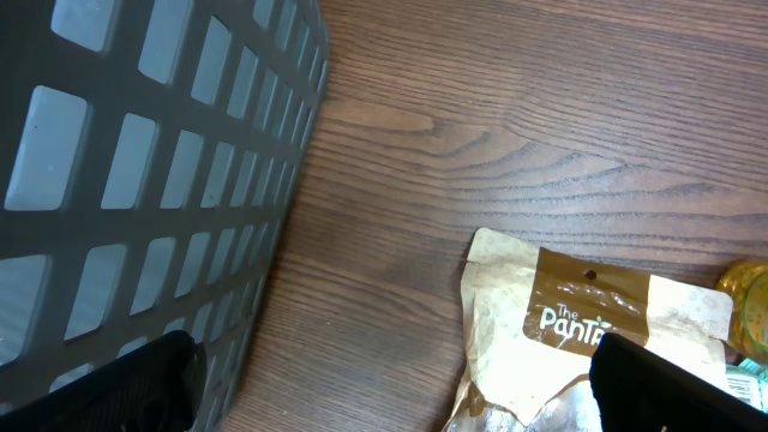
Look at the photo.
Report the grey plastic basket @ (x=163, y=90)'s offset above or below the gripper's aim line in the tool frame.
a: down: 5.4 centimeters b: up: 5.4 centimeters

b

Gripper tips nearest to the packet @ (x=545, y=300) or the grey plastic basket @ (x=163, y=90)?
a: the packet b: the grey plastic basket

b

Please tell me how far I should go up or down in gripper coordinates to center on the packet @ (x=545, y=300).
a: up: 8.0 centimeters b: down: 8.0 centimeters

b

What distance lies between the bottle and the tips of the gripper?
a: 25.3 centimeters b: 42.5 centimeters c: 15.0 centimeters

a

